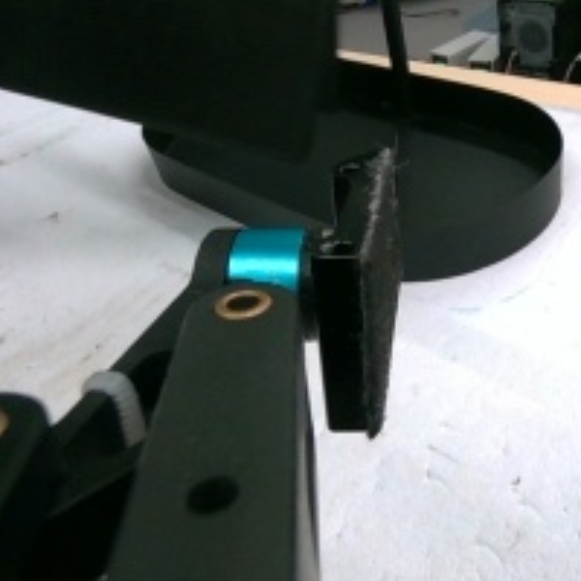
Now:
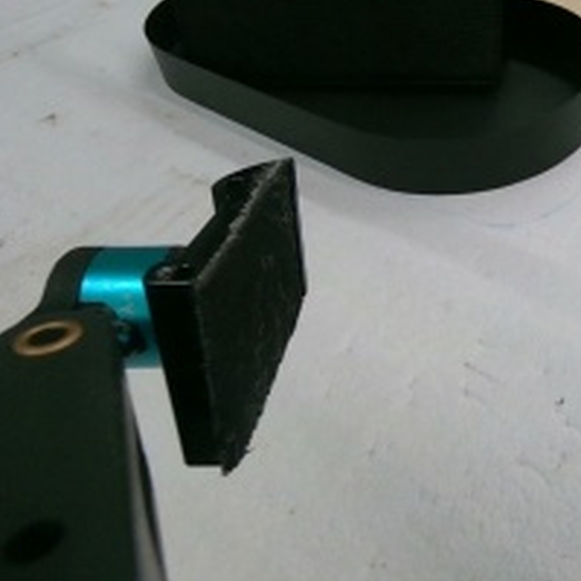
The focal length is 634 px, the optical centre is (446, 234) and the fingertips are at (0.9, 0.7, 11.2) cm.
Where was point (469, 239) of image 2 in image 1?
[436, 324]
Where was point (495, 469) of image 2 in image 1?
[454, 549]
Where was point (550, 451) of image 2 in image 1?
[506, 530]
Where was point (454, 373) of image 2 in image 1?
[418, 455]
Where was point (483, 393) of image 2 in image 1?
[445, 474]
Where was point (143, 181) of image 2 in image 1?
[136, 276]
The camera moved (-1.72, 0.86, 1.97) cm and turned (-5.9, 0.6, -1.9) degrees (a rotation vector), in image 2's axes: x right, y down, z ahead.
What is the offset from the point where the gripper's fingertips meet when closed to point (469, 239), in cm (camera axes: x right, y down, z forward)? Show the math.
Same point in image 1: (436, 324)
Lens distortion: small
Corrected for the turn = (436, 324) rotated by (5.9, -0.6, 1.9) degrees = (428, 258)
Parallax in x = 428 - 469 = -41 px
Pixels from centre = 428 - 446 = -18 px
Depth = (focal length · move right - pixels from centre · move ahead) / parallax = (634 · (-1.72) - (-18) · 1.97) / (-41) = (-1090.48 - (-35.46)) / (-41) = -1055.02 / (-41) = 25.7 cm
Right of the camera = (x - centre x) · depth / focal length = (469 - 446) · 25.7 / 634 = 0.9 cm
Down from the camera = (y - centre y) · depth / focal length = (239 - 234) · 25.7 / 634 = 0.2 cm
Offset = (right, down, depth) - fingertips = (0.9, 0.2, 25.7) - (0.9, 0.7, 11.2) = (0.0, -0.5, 14.5) cm
Between the fingers? no
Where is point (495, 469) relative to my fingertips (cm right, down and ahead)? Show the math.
Same point in image 1: (454, 549)
Lens distortion: small
Corrected for the turn = (454, 549) rotated by (5.9, -0.6, 1.9) degrees = (438, 471)
Parallax in x = 438 - 495 = -57 px
Pixels from centre = 438 - 446 = -8 px
Depth = (focal length · move right - pixels from centre · move ahead) / parallax = (634 · (-1.72) - (-8) · 1.97) / (-57) = (-1090.48 - (-15.76)) / (-57) = -1074.72 / (-57) = 18.9 cm
Right of the camera = (x - centre x) · depth / focal length = (495 - 446) · 18.9 / 634 = 1.5 cm
Down from the camera = (y - centre y) · depth / focal length = (469 - 234) · 18.9 / 634 = 7.0 cm
Offset = (right, down, depth) - fingertips = (1.5, 7.0, 18.9) - (0.9, 0.7, 11.2) = (0.6, 6.3, 7.7) cm
Between the fingers? no
